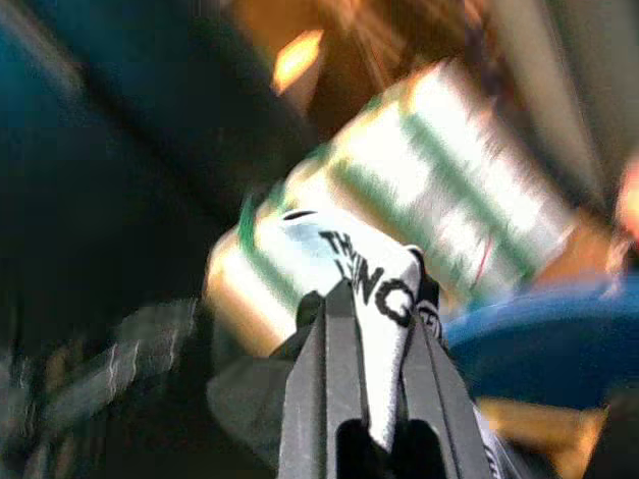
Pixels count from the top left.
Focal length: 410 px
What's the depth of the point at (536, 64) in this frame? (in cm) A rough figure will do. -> 96 centimeters.
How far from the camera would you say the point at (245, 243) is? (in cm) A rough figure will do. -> The depth is 30 centimeters.
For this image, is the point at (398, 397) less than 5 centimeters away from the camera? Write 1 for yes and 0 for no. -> 0
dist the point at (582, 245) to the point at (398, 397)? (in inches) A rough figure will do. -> About 13 inches apart.
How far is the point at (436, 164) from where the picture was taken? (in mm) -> 303 millimeters, roughly.
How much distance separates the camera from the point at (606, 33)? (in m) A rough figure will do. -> The camera is 0.85 meters from the point at (606, 33).
